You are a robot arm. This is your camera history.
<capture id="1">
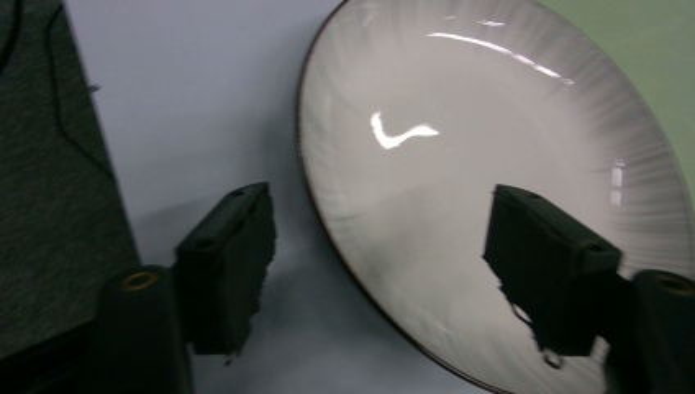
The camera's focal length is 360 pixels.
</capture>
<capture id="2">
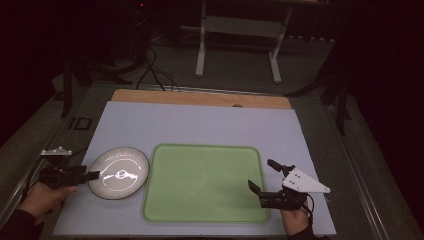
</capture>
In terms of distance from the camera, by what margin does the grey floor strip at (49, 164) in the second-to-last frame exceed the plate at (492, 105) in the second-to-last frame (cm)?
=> 48.0 centimetres
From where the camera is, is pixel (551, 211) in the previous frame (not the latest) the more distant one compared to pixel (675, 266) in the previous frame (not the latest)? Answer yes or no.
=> No
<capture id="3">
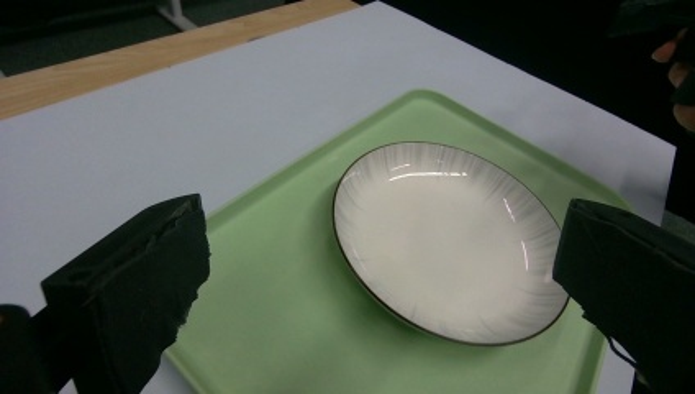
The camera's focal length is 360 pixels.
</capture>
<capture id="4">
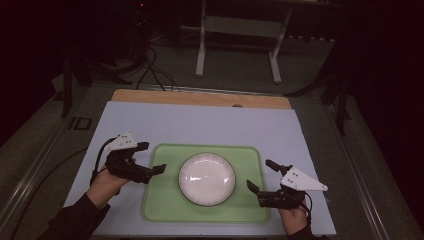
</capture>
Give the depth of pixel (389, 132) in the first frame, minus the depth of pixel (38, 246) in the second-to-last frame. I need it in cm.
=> -7.3 centimetres
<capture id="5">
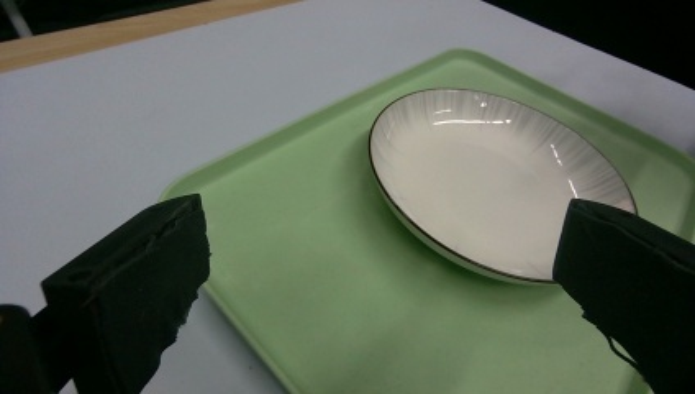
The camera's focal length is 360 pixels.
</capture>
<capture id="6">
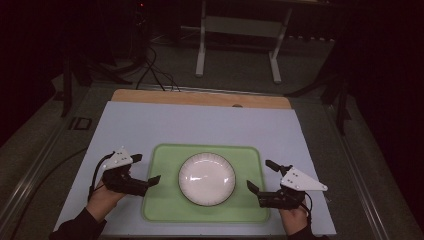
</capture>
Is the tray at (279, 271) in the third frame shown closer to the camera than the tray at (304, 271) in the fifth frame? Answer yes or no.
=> No
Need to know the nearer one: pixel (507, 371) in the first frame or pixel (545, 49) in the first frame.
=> Pixel (507, 371) in the first frame
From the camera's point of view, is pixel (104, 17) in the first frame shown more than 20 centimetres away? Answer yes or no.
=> No
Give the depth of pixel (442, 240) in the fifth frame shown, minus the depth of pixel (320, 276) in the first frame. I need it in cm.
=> 9.3 centimetres
